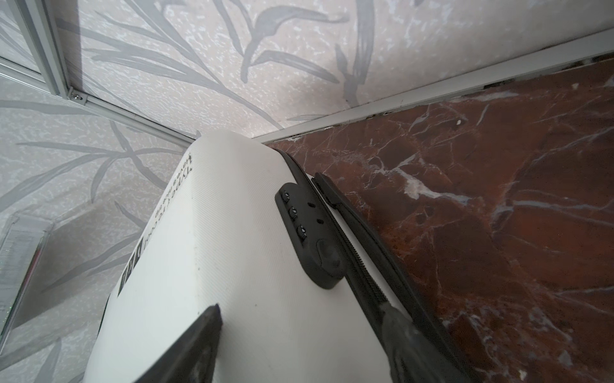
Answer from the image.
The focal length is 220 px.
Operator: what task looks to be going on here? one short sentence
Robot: The gripper seems to be reaching in to handle or open the suitcase.
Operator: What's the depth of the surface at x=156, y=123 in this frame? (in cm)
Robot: ~67.5cm.
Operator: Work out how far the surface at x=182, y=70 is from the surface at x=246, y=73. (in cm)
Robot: ~12.8cm.
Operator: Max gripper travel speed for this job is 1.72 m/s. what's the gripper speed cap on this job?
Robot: 1.72 m/s
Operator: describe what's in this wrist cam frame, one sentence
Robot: A white hard-shell suitcase with a black combination lock sits on a reddish-brown marble-look surface, next to walls with a grey leaf pattern, with dark gripper fingers at the bottom edge.
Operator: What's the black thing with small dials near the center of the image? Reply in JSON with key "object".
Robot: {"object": "combination lock"}
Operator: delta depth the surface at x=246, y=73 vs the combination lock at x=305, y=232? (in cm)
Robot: ~22.3cm.
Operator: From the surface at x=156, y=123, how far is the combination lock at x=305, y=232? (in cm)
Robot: ~73.2cm.
